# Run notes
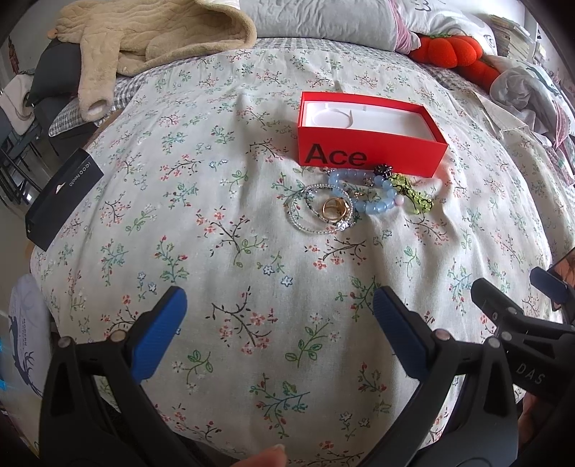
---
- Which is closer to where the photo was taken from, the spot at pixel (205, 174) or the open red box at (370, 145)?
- the open red box at (370, 145)
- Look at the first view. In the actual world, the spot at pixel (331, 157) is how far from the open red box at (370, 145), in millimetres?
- about 48 millimeters
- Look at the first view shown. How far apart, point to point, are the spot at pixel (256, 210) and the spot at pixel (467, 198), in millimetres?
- about 285 millimeters
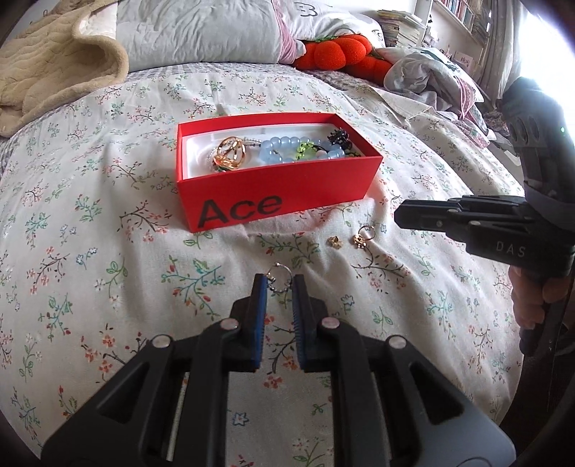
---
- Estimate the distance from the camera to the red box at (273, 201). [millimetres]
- about 182 millimeters
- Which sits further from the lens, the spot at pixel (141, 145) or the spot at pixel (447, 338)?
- the spot at pixel (141, 145)
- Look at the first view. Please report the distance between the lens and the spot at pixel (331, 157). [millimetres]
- about 243 millimeters
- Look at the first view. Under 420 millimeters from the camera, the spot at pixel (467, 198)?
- yes
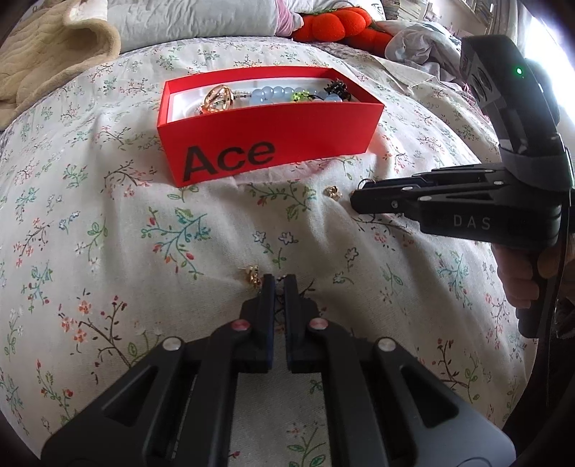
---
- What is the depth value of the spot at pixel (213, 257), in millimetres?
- about 128 millimeters
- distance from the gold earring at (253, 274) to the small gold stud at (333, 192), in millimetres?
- about 81 millimeters
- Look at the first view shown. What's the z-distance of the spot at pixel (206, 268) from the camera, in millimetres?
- about 192 millimeters
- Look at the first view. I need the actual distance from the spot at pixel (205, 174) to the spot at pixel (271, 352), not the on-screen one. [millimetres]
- about 210 millimeters
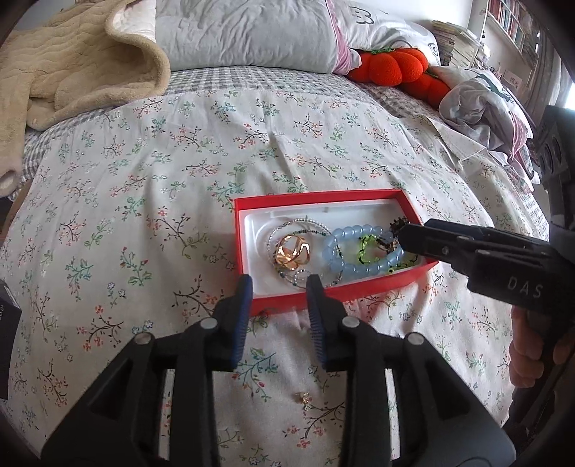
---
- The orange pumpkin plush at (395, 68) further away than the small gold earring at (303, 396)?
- yes
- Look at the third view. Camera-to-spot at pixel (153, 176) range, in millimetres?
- about 153 millimeters
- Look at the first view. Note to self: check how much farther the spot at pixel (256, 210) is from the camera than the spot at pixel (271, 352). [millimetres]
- about 78 millimeters
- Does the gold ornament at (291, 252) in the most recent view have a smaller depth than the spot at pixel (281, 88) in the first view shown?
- yes
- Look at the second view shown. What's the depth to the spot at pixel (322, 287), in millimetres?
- about 148 millimeters
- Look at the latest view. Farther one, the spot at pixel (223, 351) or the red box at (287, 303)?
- the red box at (287, 303)
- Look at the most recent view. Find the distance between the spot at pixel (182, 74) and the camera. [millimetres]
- about 478 millimeters
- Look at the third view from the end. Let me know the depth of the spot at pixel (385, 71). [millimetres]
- about 650 millimeters
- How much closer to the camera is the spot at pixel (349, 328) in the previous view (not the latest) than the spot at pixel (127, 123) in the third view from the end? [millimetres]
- 203 millimeters
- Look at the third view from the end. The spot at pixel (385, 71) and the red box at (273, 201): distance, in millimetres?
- about 879 millimeters
